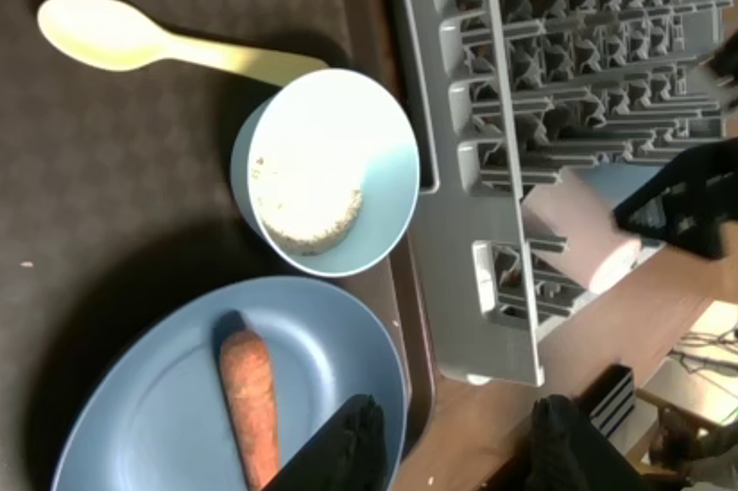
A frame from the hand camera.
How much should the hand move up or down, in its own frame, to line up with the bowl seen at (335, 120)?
The up/down offset of the bowl seen at (335, 120) from the tool axis, in the gripper frame, is 3.3 cm down.
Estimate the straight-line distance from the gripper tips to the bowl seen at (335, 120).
The fingertips are 29.8 cm from the bowl seen at (335, 120).
